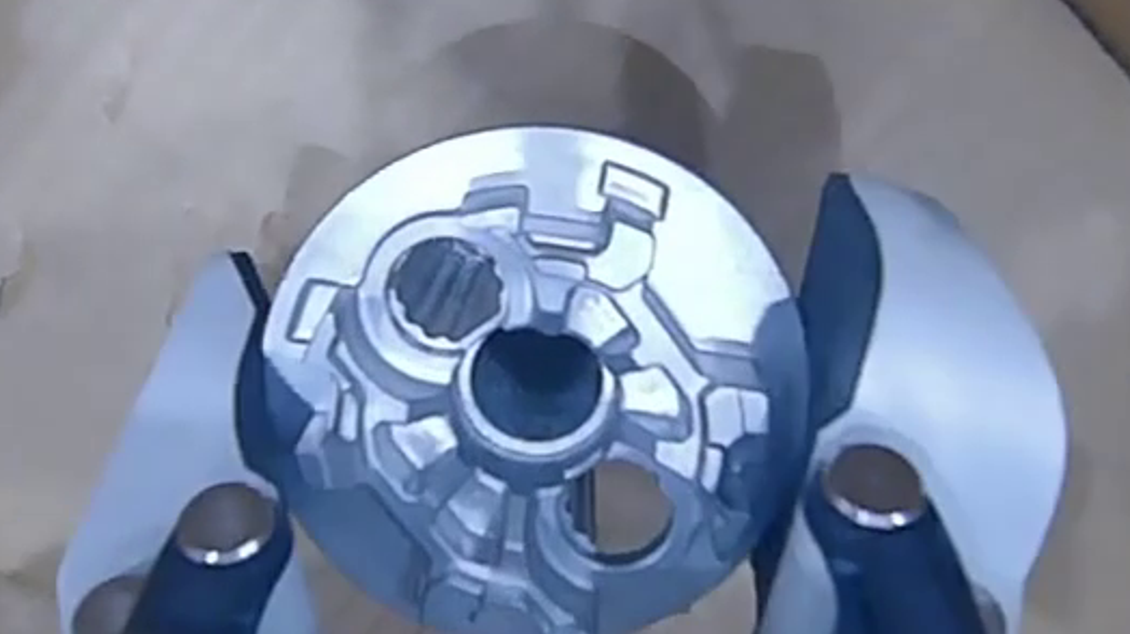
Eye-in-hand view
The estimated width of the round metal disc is 2.1 in.
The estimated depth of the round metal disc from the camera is 4.1 in.
